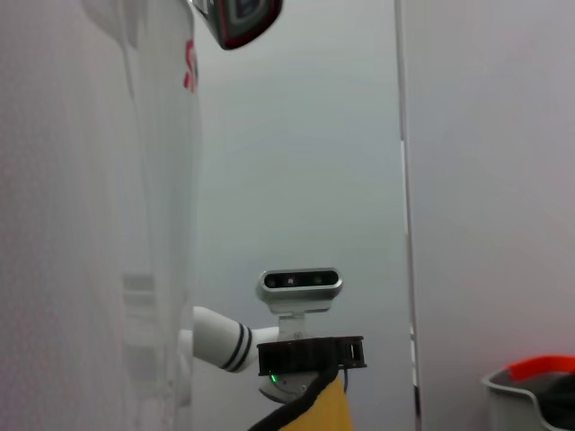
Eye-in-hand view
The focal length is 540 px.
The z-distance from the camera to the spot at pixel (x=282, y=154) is 871mm.
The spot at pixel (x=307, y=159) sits 867mm from the camera.
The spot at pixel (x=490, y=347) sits 833mm from the camera.
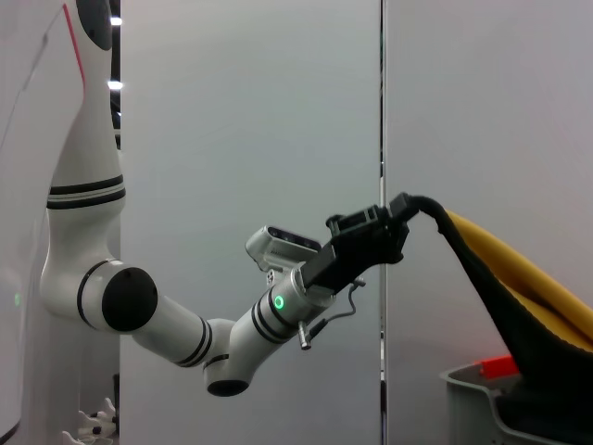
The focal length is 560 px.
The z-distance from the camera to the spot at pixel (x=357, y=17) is 810mm.
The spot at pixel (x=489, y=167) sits 782mm from the camera.
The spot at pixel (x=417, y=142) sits 793mm from the camera.
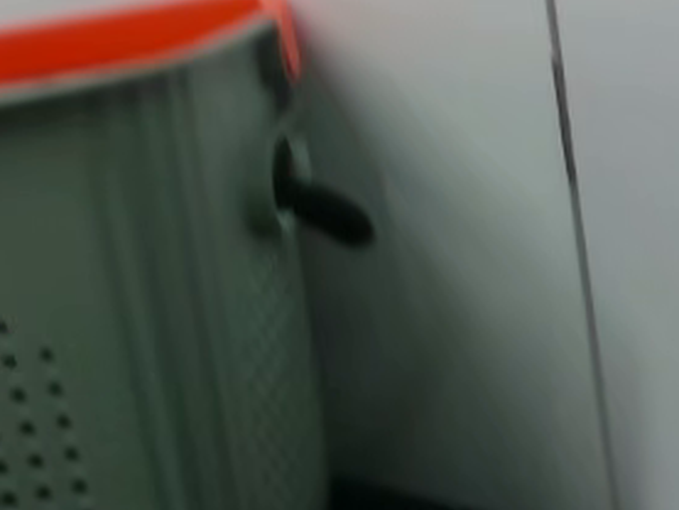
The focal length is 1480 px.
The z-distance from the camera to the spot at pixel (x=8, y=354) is 407mm.
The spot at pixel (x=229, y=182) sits 447mm from the camera.
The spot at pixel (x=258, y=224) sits 470mm from the camera.
